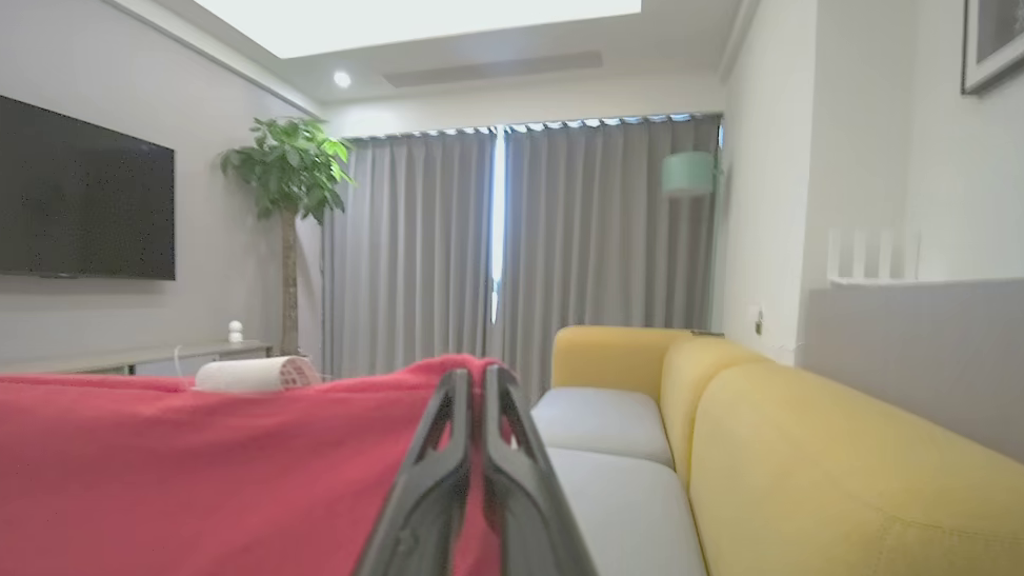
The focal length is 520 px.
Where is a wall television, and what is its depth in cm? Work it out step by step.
Position in the image: (31, 182)
Opposite edges: (26, 275), (33, 105)
Size in pixels = √((33 − 26)² + (275 − 105)²) = 170 px
Physical size ≈ 69.7 cm
Depth = focal length × physical size ÷ size in pixels = 520 × 69.7 ÷ 170 = 213.2 cm
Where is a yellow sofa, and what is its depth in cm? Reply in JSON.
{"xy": [852, 492], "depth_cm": 53.4}
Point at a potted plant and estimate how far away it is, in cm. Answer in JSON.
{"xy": [288, 176], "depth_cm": 318.3}
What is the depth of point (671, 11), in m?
2.624
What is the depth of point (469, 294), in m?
3.836
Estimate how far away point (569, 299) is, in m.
3.618
